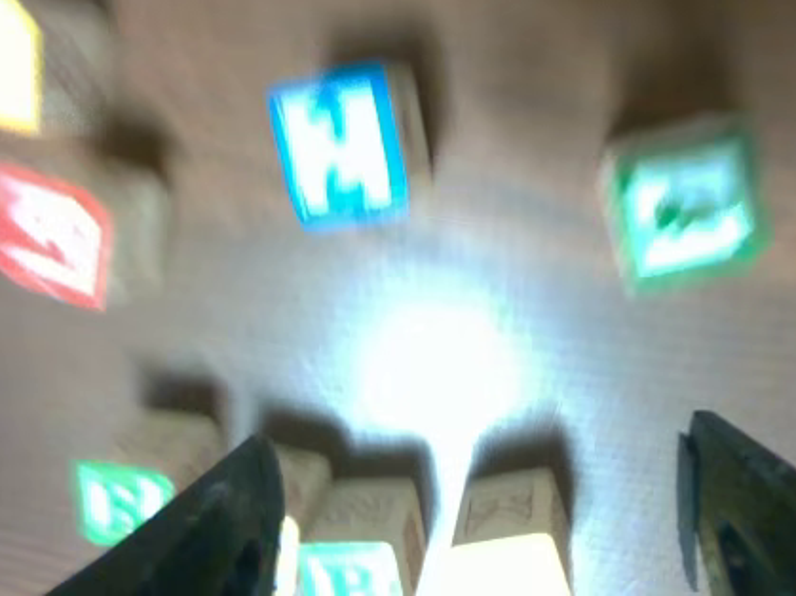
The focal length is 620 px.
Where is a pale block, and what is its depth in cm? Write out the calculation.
Pixel: (371, 507)
Edge pixels: (324, 504), (425, 543)
Apparent span = sqrt((425 - 324)^2 + (543 - 504)^2) = 108 px
Real span ≈ 3.6 cm
Depth = focal length * real span / apparent span = 620 * 3.6 / 108 = 20.7 cm
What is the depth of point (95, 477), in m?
0.185
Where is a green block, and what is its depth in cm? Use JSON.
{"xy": [684, 209], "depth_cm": 14.3}
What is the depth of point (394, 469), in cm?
20.6
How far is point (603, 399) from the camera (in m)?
0.189
